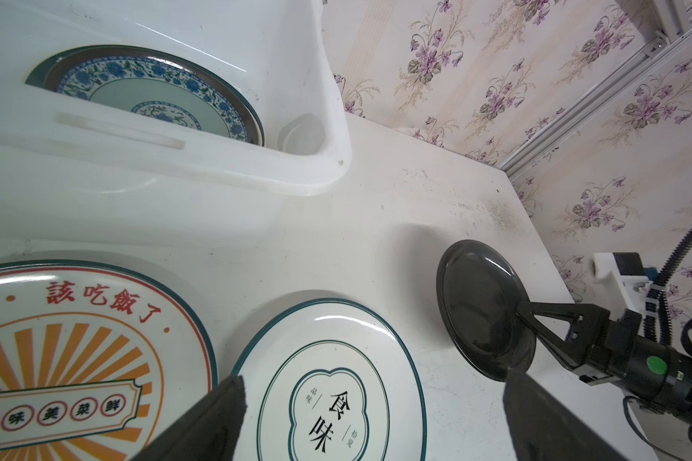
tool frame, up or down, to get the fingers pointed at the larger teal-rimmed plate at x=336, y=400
Shift down.

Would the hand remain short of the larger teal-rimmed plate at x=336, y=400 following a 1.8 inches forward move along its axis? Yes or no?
yes

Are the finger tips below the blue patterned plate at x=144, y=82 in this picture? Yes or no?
Yes.

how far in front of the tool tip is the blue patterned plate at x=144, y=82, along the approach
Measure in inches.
About 9.3 inches, forward only.

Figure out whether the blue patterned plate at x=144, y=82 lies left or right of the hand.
That's left.

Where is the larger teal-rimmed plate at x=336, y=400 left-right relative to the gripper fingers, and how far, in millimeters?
Estimate: 34 millimeters to the left.

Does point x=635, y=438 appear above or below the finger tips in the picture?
In the picture, point x=635, y=438 is below the finger tips.

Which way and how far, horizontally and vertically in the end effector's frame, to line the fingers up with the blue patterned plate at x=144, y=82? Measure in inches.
Move the gripper 8.7 inches to the left and 3.8 inches up.

